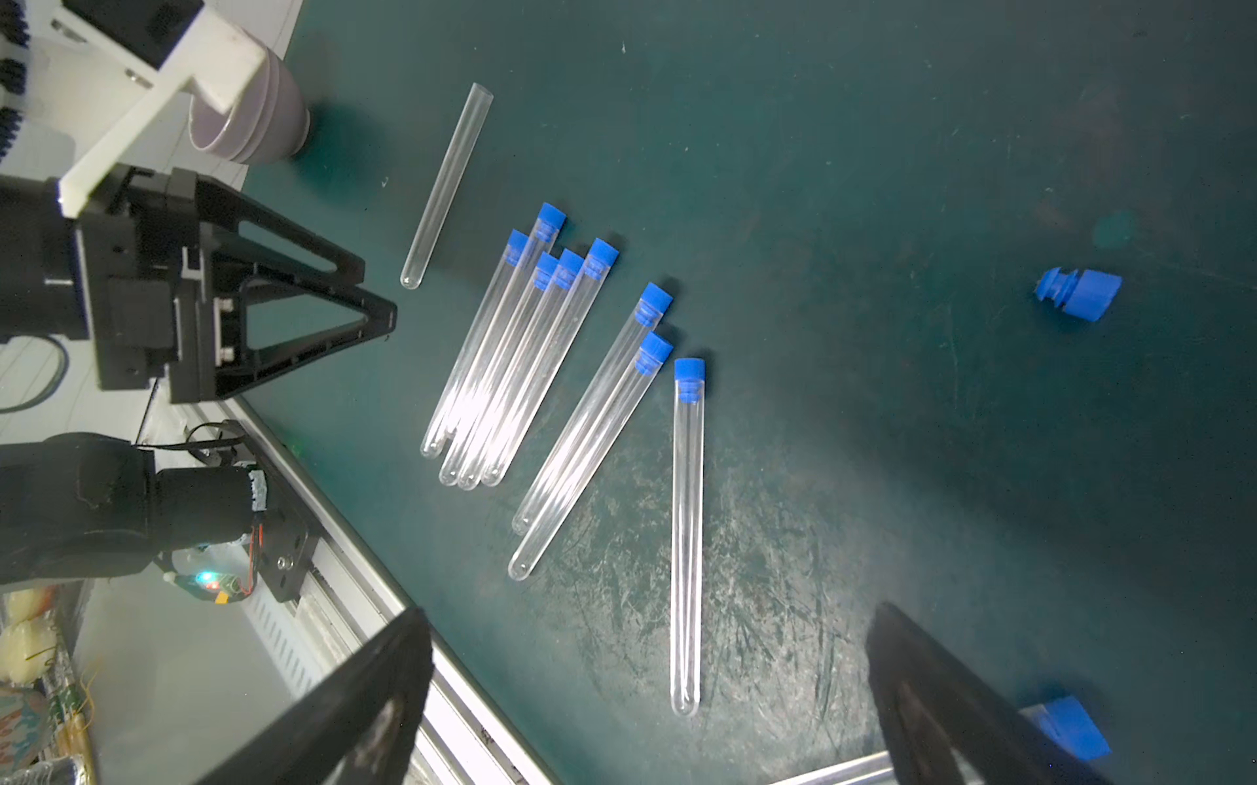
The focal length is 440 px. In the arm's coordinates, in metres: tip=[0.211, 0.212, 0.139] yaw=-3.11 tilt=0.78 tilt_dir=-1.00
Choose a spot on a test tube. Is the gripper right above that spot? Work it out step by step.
Test tube: at (639, 371)
Where the gripper would land: (767, 547)
Offset right in the picture ≈ -0.065 m
Offset up in the picture ≈ 0.083 m
Picture right, in the arm's axes = (cos(yaw), sin(yaw)) = (cos(-3.11), sin(-3.11)) = (-1.000, -0.032)
Picture up, in the arm's axes = (-sin(yaw), cos(yaw)) = (0.032, -1.000)
Move = offset right * picture right + offset up * picture up = -0.065 * (-1.000, -0.032) + 0.083 * (0.032, -1.000) = (0.068, -0.081) m
Target = tip + move = (0.211, 0.212) + (0.068, -0.081) = (0.279, 0.131) m
Distance to move = sqrt(0.068^2 + (-0.081)^2) = 0.106 m
Lined up (within 0.02 m)? 0.106 >= 0.02, so no
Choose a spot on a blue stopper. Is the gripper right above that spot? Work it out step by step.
Blue stopper: at (1084, 292)
Where the gripper would land: (767, 547)
Offset right in the picture ≈ 0.117 m
Offset up in the picture ≈ 0.091 m
Picture right, in the arm's axes = (cos(yaw), sin(yaw)) = (cos(-3.11), sin(-3.11)) = (-1.000, -0.032)
Picture up, in the arm's axes = (-sin(yaw), cos(yaw)) = (0.032, -1.000)
Move = offset right * picture right + offset up * picture up = 0.117 * (-1.000, -0.032) + 0.091 * (0.032, -1.000) = (-0.114, -0.095) m
Target = tip + move = (0.211, 0.212) + (-0.114, -0.095) = (0.097, 0.117) m
Distance to move = sqrt((-0.114)^2 + (-0.095)^2) = 0.148 m
Lined up (within 0.02 m)? 0.148 >= 0.02, so no
